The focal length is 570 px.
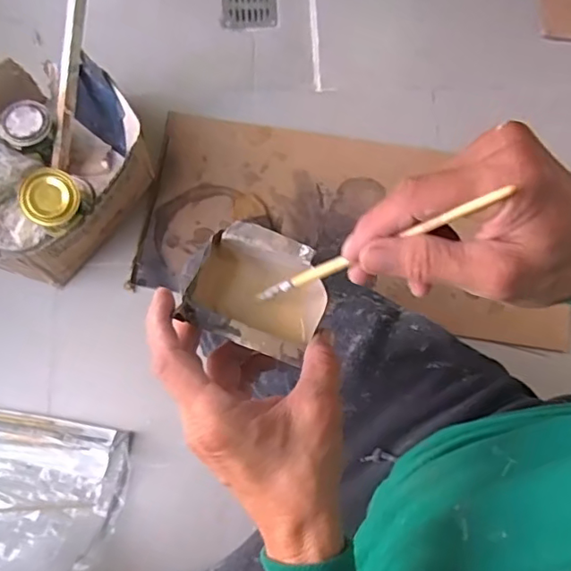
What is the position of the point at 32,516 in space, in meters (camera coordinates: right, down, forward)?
(-0.337, 0.311, 0.735)

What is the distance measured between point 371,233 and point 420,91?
802 mm

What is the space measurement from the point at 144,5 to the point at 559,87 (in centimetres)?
74.5

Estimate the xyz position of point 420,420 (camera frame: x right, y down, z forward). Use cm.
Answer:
(12.3, 12.4, 50.8)

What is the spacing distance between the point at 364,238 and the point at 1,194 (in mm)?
677

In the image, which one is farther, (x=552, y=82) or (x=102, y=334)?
(x=552, y=82)

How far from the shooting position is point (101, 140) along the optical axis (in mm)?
929

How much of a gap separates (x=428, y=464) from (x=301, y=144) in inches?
25.63

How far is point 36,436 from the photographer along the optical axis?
2.472 ft

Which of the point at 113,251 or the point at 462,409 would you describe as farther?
the point at 113,251

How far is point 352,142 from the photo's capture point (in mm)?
955

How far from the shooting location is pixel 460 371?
0.514 m

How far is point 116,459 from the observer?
2.508 ft

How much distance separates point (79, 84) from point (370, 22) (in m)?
0.507

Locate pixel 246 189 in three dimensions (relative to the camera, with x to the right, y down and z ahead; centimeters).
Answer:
(-6.1, -14.8, 91.2)

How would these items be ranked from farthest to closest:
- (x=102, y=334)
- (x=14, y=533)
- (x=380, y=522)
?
(x=102, y=334)
(x=14, y=533)
(x=380, y=522)

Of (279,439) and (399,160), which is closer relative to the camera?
(279,439)

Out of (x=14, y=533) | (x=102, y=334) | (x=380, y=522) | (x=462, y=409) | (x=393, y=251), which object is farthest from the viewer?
(x=102, y=334)

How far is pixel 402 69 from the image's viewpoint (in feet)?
3.296

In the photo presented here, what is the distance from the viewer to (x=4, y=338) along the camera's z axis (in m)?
0.875

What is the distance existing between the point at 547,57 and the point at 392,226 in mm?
941

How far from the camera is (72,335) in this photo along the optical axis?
843 mm

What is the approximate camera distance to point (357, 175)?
940 mm
